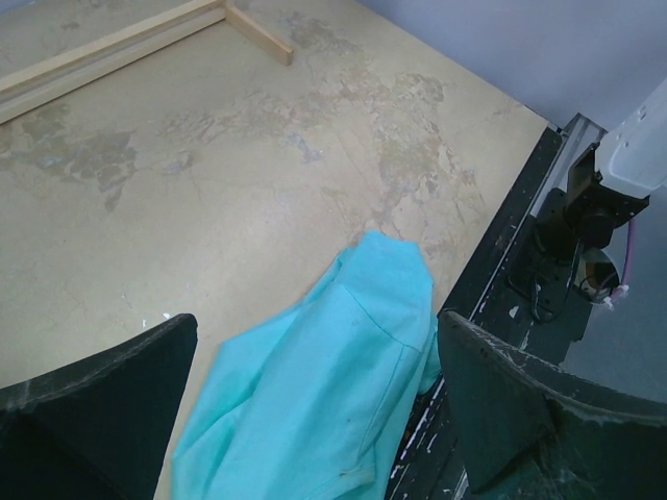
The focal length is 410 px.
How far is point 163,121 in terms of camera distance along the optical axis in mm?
519

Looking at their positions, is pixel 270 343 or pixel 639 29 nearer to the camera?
pixel 270 343

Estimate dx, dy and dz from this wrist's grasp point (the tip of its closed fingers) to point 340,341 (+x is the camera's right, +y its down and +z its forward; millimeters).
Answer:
(10, 55, 223)

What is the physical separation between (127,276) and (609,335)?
1.868 ft

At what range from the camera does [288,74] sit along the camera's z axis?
1.992 ft

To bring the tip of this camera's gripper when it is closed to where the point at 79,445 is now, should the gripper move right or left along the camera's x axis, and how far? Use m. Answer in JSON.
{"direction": "left", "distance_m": 0.043}

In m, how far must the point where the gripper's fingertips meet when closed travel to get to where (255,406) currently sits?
0.242

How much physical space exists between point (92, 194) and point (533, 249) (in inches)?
21.45

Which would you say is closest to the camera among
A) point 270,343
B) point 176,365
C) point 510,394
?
point 510,394

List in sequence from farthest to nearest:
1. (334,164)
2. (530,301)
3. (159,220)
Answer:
(334,164) → (530,301) → (159,220)

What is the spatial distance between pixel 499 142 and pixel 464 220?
0.179 metres

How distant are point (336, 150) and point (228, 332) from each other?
28.6 centimetres

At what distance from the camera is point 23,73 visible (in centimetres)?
46.1

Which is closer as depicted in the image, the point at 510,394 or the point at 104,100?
the point at 510,394

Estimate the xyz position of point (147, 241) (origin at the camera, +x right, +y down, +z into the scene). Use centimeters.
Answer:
(-20.9, -1.4, 44.2)

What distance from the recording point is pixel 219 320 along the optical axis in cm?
41.9

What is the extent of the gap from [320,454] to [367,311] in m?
0.132

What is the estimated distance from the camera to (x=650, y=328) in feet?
1.705

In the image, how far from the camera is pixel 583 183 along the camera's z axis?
1.423 ft

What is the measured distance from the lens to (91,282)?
40.9 centimetres

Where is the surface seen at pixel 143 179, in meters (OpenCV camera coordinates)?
(-0.230, -0.087, 0.475)

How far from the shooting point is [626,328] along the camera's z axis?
1.679 ft

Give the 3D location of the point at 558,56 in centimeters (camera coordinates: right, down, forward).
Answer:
(35.7, -32.1, 65.3)

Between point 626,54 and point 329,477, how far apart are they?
705 mm

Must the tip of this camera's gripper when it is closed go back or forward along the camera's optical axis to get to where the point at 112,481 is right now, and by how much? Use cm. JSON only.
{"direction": "back", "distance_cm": 5.7}

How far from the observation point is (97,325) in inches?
15.41
